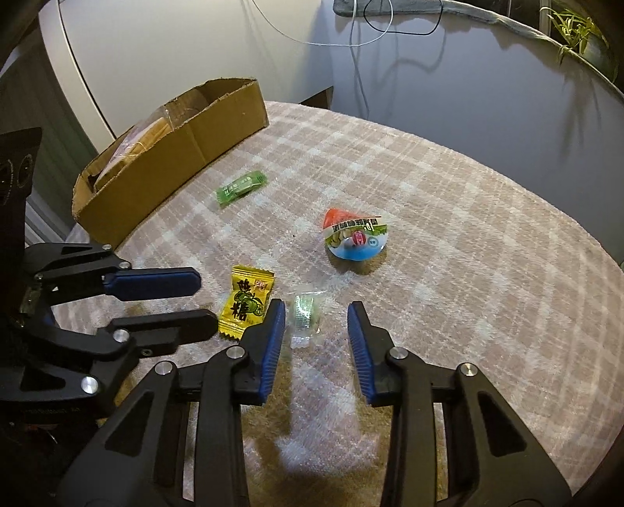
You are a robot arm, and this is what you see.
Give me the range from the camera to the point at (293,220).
7.1 inches.
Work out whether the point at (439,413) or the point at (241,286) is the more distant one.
The point at (241,286).
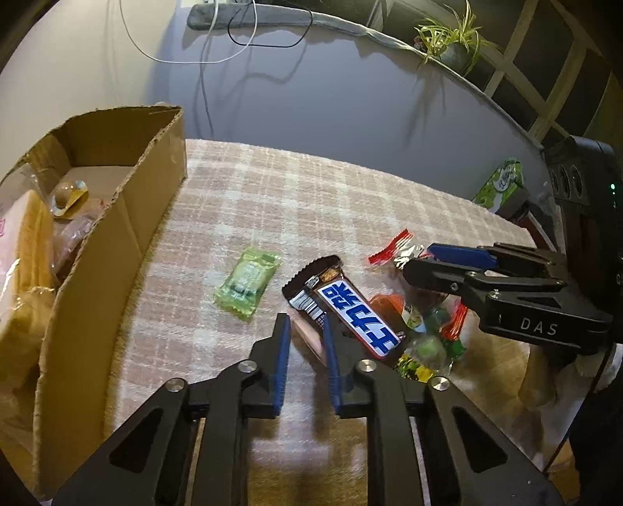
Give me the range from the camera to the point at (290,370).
4.8 inches.
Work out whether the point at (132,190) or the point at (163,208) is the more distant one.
The point at (163,208).
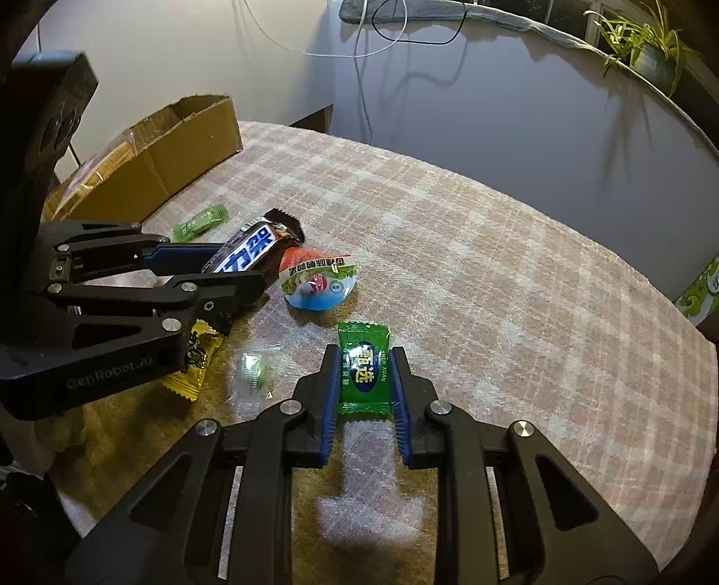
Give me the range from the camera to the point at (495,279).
6.1 inches.
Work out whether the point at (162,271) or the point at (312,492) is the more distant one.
The point at (162,271).
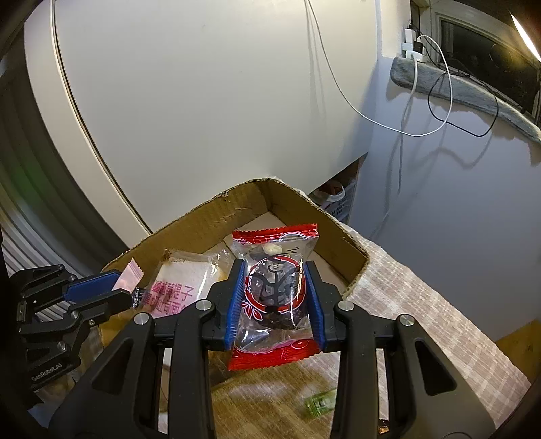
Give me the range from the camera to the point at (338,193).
25.2 inches.
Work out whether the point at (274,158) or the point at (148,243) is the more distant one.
The point at (274,158).
